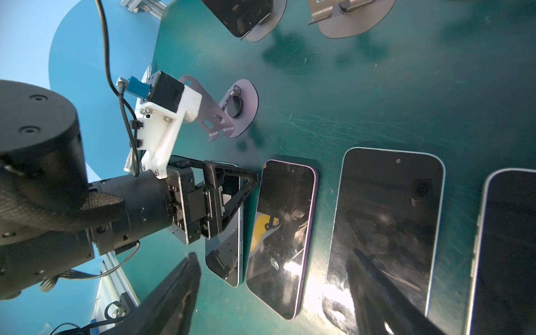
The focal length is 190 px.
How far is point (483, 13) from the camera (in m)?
0.138
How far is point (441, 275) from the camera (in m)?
0.132
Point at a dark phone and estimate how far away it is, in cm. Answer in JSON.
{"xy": [389, 199], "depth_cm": 15.1}
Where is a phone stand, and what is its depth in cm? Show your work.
Pixel: (347, 18)
Edge pixels: (311, 19), (382, 19)
Size in pixels = 382 - 311 = 71 px
Physical size ≈ 6.9 cm
Depth = focal length · physical size / size in pixels = 190 · 6.9 / 71 = 18.5 cm
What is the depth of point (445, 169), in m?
0.139
